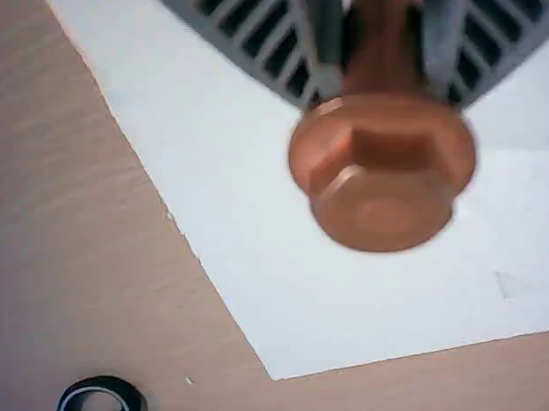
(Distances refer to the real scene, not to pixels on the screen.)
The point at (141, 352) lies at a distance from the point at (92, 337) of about 28mm.
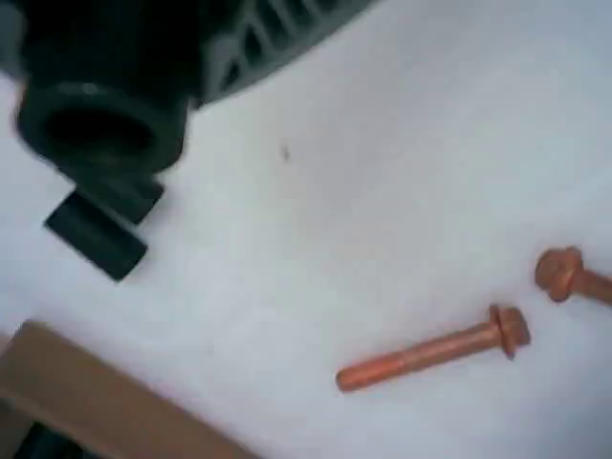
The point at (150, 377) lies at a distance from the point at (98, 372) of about 31mm.
